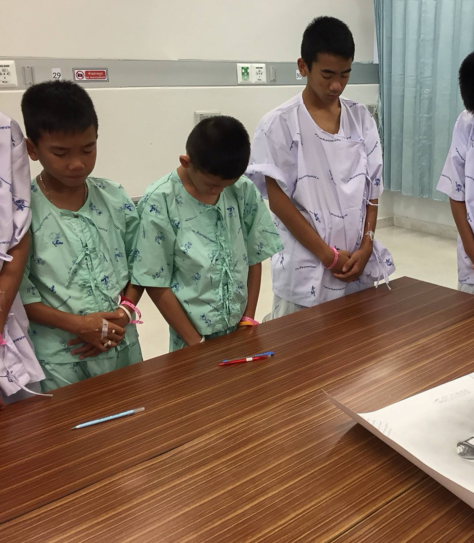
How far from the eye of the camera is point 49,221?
1175mm

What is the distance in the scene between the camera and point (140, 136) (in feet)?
10.6

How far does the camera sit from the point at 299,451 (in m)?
0.80

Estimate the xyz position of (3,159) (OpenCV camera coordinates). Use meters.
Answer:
(-0.49, -0.23, 1.07)

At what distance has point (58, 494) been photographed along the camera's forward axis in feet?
2.40

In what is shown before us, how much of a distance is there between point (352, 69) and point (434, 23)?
0.69m

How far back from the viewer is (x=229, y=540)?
641 mm

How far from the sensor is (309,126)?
62.6 inches

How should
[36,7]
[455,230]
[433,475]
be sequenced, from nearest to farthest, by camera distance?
[433,475] → [36,7] → [455,230]

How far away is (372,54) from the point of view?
4.39 metres

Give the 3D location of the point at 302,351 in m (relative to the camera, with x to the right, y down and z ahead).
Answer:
(0.15, 0.18, 1.13)

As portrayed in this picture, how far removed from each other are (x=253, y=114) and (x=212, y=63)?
48cm

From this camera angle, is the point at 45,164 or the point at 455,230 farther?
the point at 455,230

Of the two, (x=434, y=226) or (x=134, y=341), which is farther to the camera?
(x=434, y=226)

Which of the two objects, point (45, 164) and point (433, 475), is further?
point (45, 164)

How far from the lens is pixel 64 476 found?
77cm

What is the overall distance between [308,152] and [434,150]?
2.83m

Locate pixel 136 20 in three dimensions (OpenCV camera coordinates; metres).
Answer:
(-0.61, -1.53, 3.11)

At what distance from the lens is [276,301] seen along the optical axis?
1805mm

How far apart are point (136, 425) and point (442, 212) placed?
4.02 meters

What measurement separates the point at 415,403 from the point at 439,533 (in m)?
0.27

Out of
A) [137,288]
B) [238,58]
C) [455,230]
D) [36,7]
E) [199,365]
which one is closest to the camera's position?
[199,365]

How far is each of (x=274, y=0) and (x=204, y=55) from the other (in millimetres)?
751
